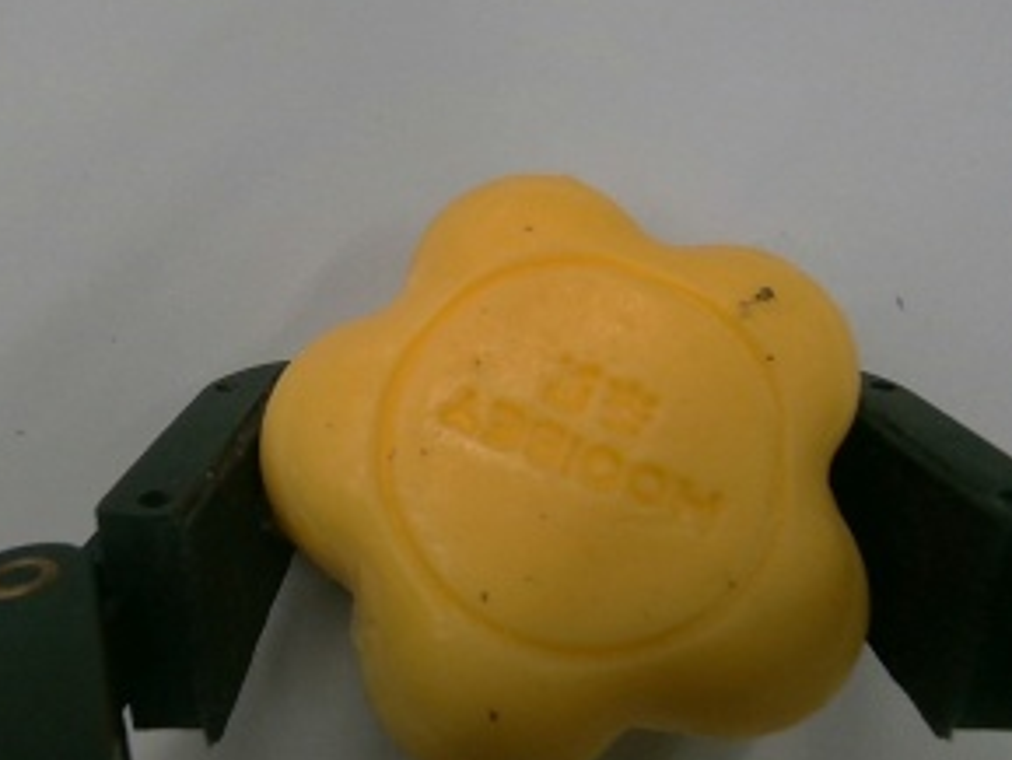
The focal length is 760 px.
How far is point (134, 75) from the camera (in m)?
0.128
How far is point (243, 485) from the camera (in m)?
0.076
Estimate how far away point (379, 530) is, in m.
0.065
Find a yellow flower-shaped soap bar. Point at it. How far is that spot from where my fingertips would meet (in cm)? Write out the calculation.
Where the fingertips would meet: pixel (527, 422), depth ≈ 11.4 cm
Yellow flower-shaped soap bar: pixel (551, 439), depth ≈ 6.6 cm
Forward = object depth - fingertip depth = 6.6 - 11.4 = -4.8 cm
Right of the fingertips ≈ -0.2 cm
Down from the fingertips ≈ -0.2 cm
Total distance = √(forward² + right² + down²) = √((-4.8)² + (-0.2)² + (-0.2)²) = 4.8 cm
